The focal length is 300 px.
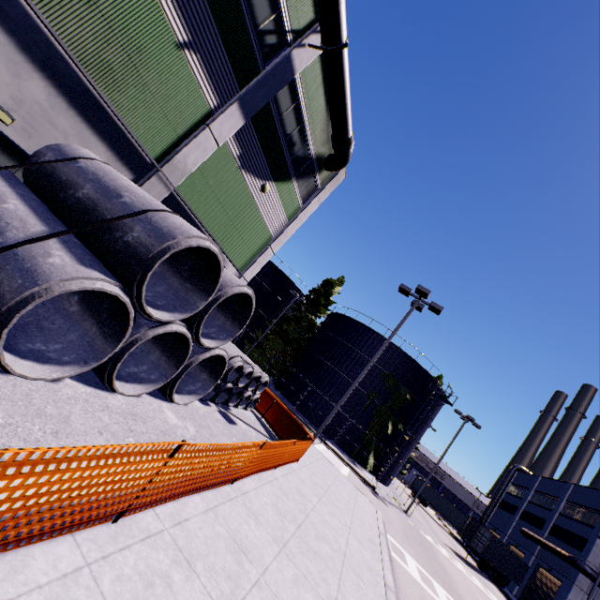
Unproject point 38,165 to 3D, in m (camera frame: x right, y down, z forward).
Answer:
(-6.33, -3.26, 7.28)

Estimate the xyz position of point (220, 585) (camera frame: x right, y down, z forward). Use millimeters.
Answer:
(-1016, 3661, 3848)

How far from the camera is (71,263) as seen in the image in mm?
4762

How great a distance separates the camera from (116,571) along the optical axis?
302cm

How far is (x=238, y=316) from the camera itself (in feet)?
29.6

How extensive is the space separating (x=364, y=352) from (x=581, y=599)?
1199 inches

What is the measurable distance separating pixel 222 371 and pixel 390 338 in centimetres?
910

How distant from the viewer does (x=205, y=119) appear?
11.3 metres

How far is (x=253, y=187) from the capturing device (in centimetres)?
1502

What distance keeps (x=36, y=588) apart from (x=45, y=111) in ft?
33.6

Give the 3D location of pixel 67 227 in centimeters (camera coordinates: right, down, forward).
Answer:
(-513, -160, 661)

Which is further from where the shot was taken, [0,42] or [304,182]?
[304,182]

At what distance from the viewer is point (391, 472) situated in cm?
3275

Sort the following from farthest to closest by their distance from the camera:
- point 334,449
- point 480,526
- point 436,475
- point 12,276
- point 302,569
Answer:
point 436,475 → point 480,526 → point 334,449 → point 302,569 → point 12,276

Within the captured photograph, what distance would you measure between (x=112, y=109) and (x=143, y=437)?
909cm

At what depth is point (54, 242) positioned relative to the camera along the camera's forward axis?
5.11 meters

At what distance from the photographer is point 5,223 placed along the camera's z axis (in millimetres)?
5102

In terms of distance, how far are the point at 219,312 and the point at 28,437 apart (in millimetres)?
5677

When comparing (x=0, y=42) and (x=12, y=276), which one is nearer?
(x=12, y=276)

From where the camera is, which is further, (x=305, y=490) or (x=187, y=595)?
(x=305, y=490)

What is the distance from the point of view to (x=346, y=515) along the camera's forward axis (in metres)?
11.0

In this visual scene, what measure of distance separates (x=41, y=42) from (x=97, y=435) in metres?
9.23

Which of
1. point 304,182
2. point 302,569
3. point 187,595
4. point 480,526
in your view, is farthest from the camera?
point 480,526
